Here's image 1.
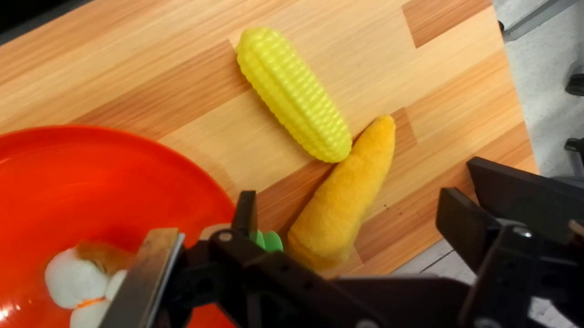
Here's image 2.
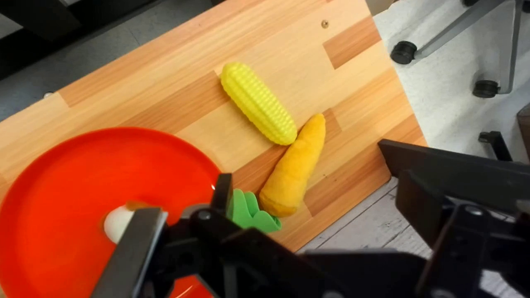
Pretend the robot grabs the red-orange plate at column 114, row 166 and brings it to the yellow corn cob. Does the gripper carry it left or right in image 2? Right
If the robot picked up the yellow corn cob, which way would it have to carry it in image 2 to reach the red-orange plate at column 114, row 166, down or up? Down
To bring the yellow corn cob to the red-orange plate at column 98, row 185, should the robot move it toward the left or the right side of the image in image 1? Left
